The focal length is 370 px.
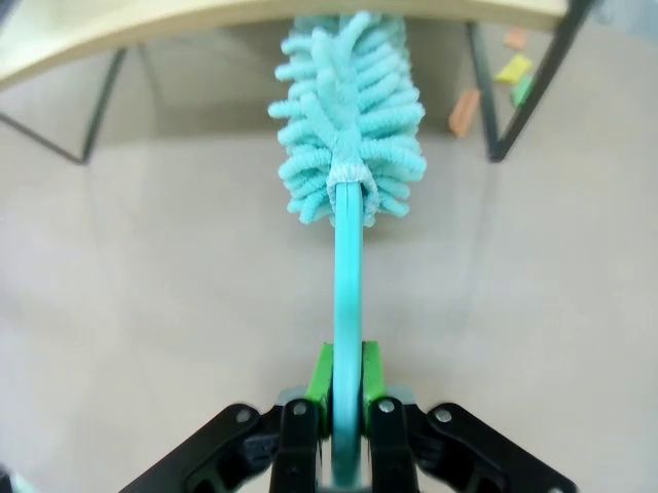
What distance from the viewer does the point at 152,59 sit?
0.340 meters

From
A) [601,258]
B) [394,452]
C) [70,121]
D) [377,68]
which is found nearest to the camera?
[394,452]

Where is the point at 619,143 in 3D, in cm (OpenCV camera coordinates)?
(27.2, -10.4, 25.5)

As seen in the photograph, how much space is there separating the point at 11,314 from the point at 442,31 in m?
0.555

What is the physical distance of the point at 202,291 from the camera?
11.29 inches

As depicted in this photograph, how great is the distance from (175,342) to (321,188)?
20.8 cm

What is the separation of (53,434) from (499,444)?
421 millimetres

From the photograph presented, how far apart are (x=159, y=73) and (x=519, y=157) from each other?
36.0 centimetres

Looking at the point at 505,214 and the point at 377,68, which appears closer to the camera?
the point at 377,68

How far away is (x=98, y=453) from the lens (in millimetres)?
278

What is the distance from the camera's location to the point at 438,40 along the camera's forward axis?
0.295 meters

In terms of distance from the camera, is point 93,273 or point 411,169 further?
point 93,273

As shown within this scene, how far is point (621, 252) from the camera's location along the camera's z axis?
24.2 centimetres

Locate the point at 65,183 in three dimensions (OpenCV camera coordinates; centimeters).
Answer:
(-28.4, -7.9, 32.9)

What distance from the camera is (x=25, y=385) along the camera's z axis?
30.1 cm

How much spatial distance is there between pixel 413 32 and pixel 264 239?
23.8 centimetres

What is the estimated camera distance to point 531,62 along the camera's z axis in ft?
0.915

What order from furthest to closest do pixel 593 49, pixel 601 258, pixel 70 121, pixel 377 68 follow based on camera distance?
pixel 70 121
pixel 593 49
pixel 601 258
pixel 377 68

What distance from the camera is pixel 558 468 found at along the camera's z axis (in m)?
0.222

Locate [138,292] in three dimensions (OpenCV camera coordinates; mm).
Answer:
(-164, 32, 295)

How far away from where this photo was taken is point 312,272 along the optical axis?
10.89 inches

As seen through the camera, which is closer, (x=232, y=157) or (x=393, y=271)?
(x=393, y=271)

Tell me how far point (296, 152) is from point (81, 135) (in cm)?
33.9
